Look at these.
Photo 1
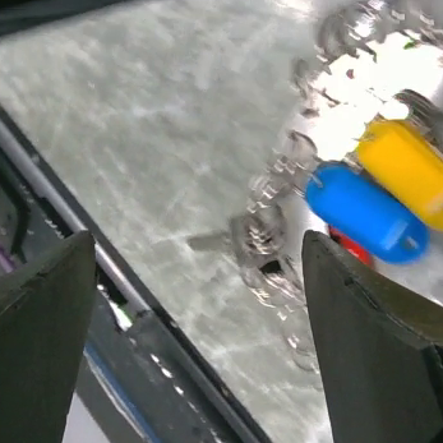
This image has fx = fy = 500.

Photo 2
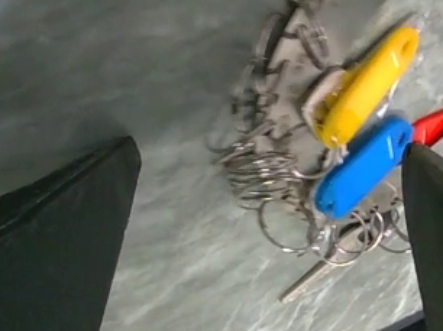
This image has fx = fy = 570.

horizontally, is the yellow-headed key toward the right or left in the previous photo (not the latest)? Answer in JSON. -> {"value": "right"}
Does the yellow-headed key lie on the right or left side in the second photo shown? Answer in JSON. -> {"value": "right"}
